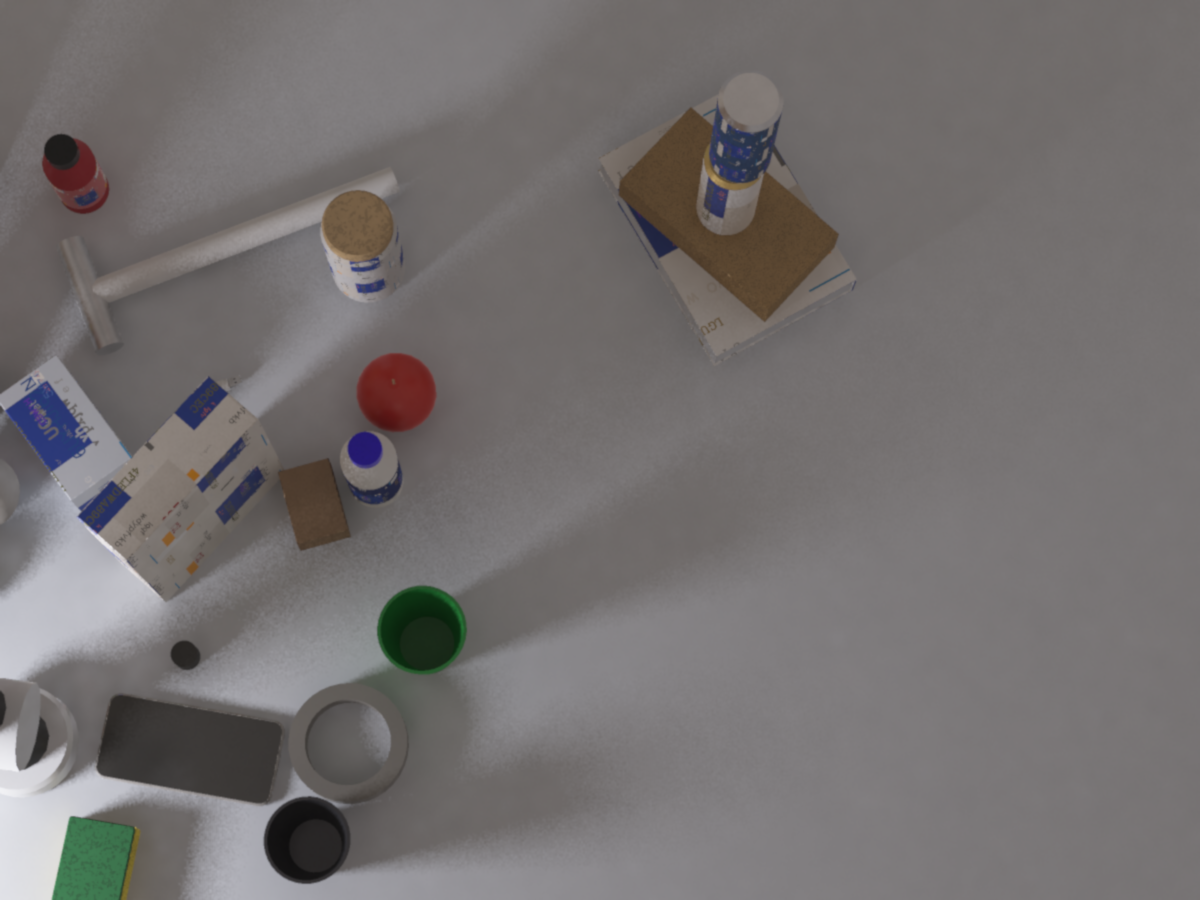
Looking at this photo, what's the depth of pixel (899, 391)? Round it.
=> 2.3 m.
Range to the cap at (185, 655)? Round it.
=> 2.2 m.
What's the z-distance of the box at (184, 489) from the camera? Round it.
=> 2.1 m.
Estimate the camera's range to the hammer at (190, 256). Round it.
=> 2.3 m.
